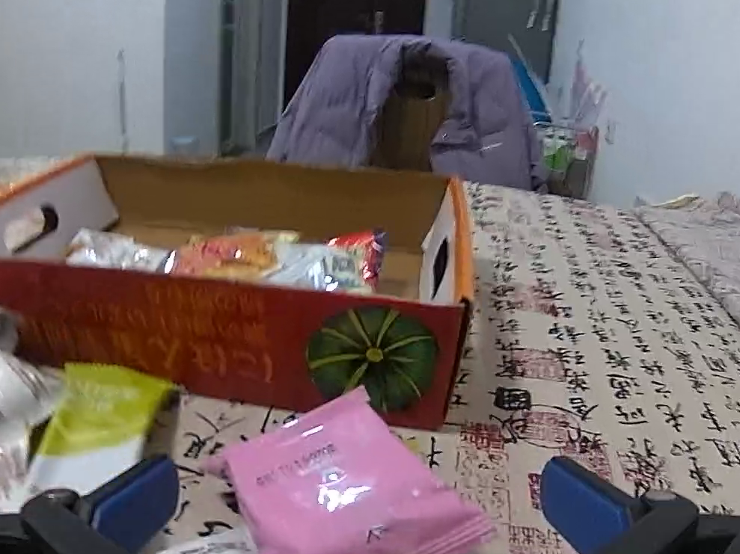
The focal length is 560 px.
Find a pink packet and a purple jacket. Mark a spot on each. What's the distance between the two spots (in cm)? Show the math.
Pink packet: pixel (344, 513), depth ≈ 17.2 cm
Purple jacket: pixel (485, 141), depth ≈ 115.7 cm
Offset across the image ≈ 54.9 cm
Depth offset = 115.7 − 17.2 = 98.5 cm
Total distance = √(offset across the image² + depth offset²) = √(54.9² + 98.5²) = 112.8 cm
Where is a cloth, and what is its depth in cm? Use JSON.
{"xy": [598, 354], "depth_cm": 34.5}
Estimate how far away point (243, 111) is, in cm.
386.4
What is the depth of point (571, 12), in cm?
224.8
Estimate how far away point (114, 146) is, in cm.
272.3
